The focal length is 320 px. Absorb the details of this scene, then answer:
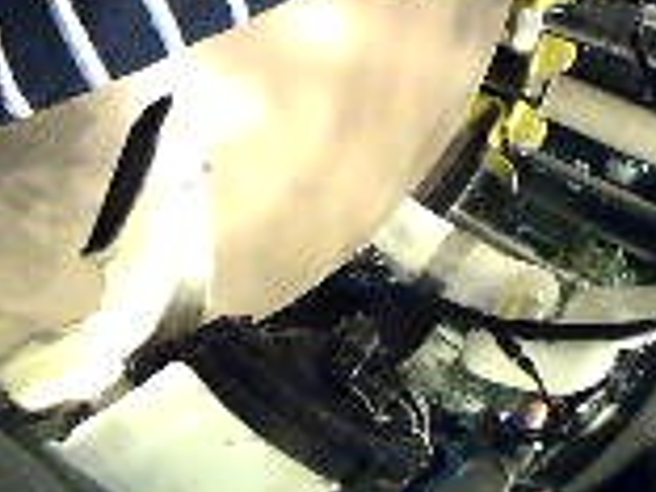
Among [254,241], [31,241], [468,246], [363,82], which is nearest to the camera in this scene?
[31,241]

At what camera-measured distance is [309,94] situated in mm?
165

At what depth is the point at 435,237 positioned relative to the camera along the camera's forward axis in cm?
50.4

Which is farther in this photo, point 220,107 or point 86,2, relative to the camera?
point 220,107

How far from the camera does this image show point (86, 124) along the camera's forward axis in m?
0.097

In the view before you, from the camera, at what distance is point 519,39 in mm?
2947

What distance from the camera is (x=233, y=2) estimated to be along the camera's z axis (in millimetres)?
83

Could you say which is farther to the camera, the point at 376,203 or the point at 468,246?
the point at 468,246

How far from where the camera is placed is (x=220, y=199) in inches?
7.08

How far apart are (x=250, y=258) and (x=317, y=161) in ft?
0.291

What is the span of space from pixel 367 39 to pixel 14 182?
0.654ft

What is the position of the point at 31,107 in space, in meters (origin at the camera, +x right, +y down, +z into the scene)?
(-0.087, -0.026, 0.067)

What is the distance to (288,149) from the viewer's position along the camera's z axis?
0.616 ft

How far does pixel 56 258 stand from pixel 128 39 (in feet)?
0.409

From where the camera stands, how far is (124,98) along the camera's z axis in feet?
0.322

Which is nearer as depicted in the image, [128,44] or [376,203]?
[128,44]

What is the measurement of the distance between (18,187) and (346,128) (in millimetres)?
192

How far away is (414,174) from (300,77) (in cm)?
27.4

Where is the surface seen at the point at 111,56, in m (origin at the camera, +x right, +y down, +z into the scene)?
(-0.065, -0.047, 0.071)

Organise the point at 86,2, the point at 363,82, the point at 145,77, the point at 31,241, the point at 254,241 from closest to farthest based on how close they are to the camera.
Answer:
the point at 86,2
the point at 145,77
the point at 31,241
the point at 363,82
the point at 254,241

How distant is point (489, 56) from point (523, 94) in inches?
106.94

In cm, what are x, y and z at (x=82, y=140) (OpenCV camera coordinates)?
(-9.3, -2.7, 10.1)

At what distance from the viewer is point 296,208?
9.59 inches
